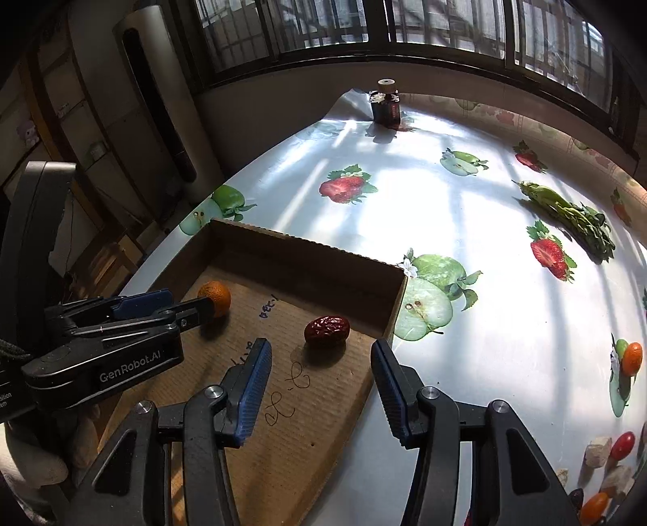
For a two-finger grasp, how wide is the date?
1.3 inches.
which is nearer, the date or the dark bottle
The date.
Distance of the date at (x=326, y=330) relative to the table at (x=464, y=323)?
4.2 inches.
